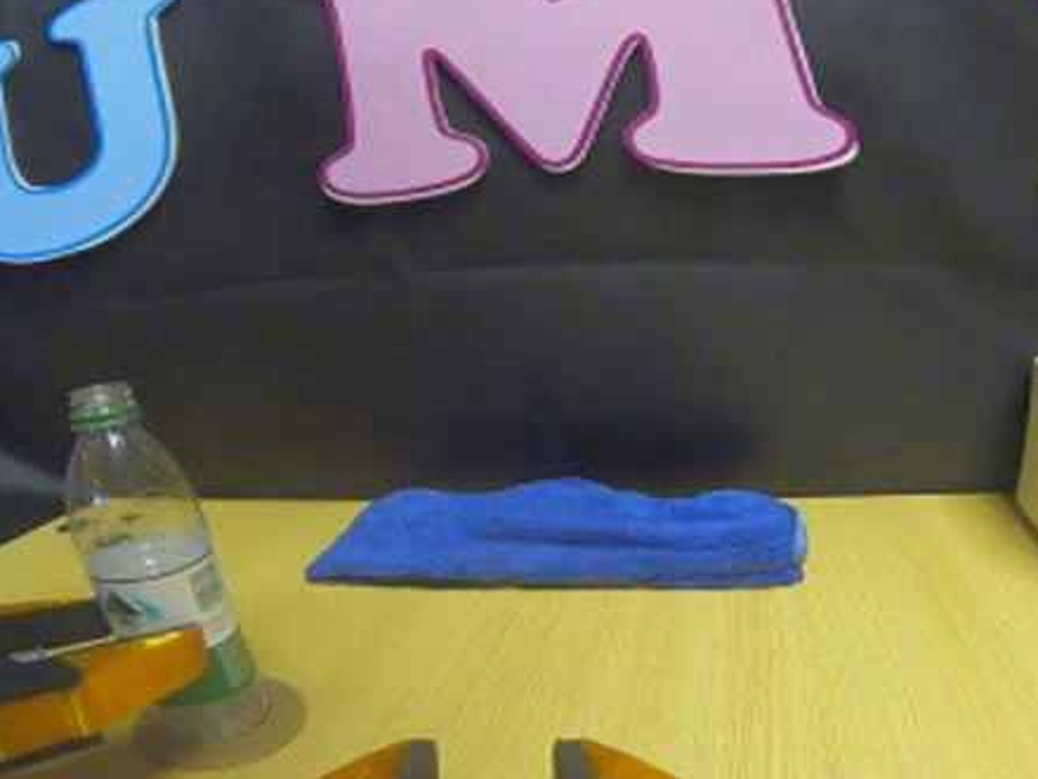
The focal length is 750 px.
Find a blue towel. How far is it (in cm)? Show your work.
Location: (565, 534)
Edge pixels: (345, 533), (805, 533)
Size in pixels = 805 - 345 = 460 px
True size: about 33.8 cm
Depth = focal length * true size / size in pixels = 750 * 33.8 / 460 = 55.1 cm
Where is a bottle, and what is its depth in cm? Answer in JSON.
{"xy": [135, 511], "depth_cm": 30.4}
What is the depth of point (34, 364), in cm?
63.4
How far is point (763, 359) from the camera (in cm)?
52.8
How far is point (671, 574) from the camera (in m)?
0.479
